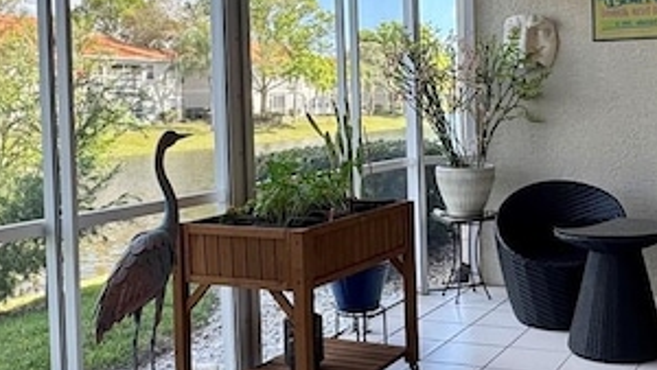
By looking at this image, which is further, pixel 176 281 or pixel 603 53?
pixel 603 53

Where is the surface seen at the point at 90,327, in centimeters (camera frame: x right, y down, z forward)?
(-87, 53, 314)

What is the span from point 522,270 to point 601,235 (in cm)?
74

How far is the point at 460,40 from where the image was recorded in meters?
5.14

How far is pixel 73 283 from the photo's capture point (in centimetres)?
303

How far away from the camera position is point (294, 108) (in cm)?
417

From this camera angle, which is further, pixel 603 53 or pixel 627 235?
pixel 603 53

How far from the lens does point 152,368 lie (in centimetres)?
327

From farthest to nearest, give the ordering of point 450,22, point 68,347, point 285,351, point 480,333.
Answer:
point 450,22, point 480,333, point 285,351, point 68,347

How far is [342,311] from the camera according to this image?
14.0 ft

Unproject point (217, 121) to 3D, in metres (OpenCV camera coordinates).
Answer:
(-0.50, -0.31, 3.73)

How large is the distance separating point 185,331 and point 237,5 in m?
1.51

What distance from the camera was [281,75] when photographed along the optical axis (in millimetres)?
4065

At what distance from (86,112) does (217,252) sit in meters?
0.74

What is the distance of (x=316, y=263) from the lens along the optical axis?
308 cm

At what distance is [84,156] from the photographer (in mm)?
3085

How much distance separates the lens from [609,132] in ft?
15.4

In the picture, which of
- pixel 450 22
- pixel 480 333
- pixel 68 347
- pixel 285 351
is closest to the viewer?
pixel 68 347

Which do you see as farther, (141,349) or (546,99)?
(546,99)

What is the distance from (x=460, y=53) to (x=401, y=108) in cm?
55

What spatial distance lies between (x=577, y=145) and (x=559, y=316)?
121 cm

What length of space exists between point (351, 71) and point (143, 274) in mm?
2135

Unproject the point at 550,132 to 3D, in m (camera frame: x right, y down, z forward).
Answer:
(1.48, -0.35, 4.91)
